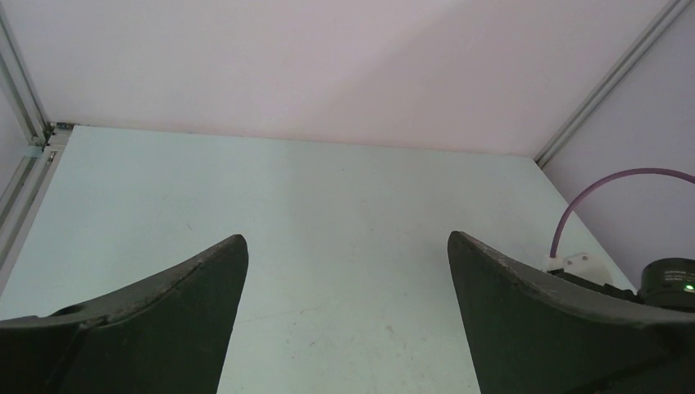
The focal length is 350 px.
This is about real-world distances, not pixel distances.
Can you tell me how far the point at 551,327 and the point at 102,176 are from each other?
68.8 centimetres

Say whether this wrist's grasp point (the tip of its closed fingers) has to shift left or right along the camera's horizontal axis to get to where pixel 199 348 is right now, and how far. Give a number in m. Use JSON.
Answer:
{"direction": "left", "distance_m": 0.042}

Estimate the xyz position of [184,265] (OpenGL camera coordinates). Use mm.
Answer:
(-49, -20, -104)

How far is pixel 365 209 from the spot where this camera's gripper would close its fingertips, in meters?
0.55

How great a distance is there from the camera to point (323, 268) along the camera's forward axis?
1.900 feet

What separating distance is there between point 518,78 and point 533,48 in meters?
0.07

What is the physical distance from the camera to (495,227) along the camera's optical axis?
2.499ft

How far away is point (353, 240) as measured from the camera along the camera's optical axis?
2.081 ft

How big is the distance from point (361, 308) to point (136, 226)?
0.37 meters

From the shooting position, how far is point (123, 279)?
48.2 cm

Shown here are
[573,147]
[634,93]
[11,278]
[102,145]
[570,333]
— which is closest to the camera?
[570,333]

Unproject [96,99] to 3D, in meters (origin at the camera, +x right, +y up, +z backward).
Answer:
(-0.451, 0.176, -0.621)

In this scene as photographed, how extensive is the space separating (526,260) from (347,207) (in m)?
0.39

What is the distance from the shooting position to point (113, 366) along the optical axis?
2.61 inches

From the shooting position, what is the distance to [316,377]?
18.33 inches

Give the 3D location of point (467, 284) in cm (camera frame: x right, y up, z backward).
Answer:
(4.2, -3.0, -12.4)

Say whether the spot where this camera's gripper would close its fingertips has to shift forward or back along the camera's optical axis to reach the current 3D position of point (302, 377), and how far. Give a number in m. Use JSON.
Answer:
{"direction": "forward", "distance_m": 0.312}

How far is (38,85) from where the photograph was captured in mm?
584

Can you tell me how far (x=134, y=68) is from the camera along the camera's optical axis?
59.5 cm

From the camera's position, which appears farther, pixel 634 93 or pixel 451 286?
pixel 634 93

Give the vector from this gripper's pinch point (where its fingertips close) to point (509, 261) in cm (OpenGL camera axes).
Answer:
(5.1, -0.2, 4.2)

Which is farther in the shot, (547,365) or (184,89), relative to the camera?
(184,89)

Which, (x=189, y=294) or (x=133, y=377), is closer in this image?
(x=133, y=377)

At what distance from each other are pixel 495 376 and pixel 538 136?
101.2cm

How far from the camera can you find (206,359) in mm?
108

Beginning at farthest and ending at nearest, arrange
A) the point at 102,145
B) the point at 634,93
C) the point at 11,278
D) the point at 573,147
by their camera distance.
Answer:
1. the point at 573,147
2. the point at 634,93
3. the point at 102,145
4. the point at 11,278

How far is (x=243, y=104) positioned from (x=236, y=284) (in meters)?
0.62
